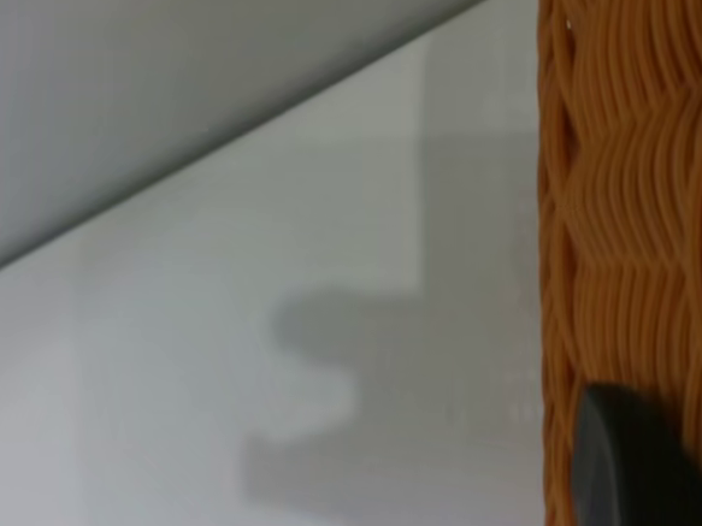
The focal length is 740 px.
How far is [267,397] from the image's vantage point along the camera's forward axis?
323mm

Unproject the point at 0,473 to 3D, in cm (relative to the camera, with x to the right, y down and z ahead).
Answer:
(-15.1, 9.1, 32.5)

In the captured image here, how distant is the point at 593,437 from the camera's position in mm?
114

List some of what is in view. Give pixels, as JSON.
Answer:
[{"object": "orange weave", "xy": [633, 213]}]

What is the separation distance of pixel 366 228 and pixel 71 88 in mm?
132

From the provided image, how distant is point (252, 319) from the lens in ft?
1.08

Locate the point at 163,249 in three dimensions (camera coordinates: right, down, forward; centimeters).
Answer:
(-8.5, -0.6, 33.6)

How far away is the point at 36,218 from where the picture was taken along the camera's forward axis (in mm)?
343

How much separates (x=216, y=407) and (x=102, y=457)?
5.3 centimetres

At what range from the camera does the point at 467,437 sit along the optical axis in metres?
0.32

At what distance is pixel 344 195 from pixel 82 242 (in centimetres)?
12.0

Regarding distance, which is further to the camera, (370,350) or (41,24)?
(370,350)

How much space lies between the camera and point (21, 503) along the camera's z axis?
32.2 cm

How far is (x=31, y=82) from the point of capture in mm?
273

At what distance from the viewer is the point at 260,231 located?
33.5cm

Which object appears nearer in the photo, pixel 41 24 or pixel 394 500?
pixel 41 24

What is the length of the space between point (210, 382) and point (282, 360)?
0.03 meters
